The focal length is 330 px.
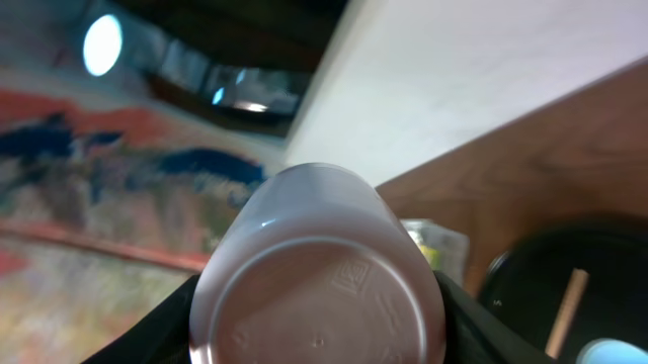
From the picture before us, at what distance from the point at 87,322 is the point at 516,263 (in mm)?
1122

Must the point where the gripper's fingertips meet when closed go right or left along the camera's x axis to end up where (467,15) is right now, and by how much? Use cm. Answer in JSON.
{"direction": "right", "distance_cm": 19.6}

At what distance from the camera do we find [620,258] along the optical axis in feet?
1.28

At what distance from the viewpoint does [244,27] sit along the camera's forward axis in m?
0.66

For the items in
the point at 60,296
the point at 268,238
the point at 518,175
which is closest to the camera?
the point at 268,238

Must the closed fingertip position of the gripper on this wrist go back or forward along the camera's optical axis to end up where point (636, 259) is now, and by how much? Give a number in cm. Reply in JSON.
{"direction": "forward", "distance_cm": 28.2}

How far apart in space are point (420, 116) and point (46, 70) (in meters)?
1.18

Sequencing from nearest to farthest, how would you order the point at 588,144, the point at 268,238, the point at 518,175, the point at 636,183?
the point at 268,238, the point at 636,183, the point at 588,144, the point at 518,175

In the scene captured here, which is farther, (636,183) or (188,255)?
(188,255)

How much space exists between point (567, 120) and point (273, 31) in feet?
1.77

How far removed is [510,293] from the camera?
529mm

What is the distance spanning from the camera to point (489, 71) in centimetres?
52.4

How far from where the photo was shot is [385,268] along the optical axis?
0.07 meters

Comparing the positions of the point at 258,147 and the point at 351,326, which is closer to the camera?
the point at 351,326

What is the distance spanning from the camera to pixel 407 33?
0.49 m

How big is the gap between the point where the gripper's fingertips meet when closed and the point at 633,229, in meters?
0.48

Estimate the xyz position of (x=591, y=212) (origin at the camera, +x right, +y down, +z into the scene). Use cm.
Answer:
(36.8, 4.4, 44.1)

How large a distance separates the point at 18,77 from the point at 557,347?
1.53 metres

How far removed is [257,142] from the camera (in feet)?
3.94

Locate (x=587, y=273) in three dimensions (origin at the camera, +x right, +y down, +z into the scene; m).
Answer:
(0.347, 0.121, 0.422)

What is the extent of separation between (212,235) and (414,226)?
0.68 metres

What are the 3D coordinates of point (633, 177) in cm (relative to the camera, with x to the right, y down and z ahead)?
(38.9, -0.4, 40.5)

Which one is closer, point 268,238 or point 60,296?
point 268,238

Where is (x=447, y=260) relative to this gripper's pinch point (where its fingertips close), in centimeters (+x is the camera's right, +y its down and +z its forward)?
(24.6, 12.1, 54.2)

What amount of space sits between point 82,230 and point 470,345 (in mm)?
1213

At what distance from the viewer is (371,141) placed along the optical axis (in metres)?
0.87

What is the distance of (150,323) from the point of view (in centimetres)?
6.6
